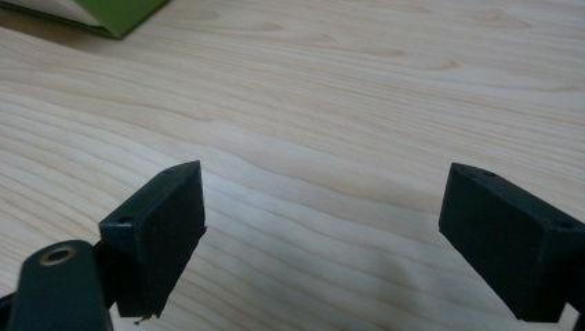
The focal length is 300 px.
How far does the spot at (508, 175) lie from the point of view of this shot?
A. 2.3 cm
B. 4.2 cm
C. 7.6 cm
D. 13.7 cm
D
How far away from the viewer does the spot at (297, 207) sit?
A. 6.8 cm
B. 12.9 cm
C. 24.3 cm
B
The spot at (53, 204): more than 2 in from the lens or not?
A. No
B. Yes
B
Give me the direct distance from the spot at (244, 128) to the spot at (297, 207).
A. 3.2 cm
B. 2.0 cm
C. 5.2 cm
C
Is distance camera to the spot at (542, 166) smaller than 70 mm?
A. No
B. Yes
A
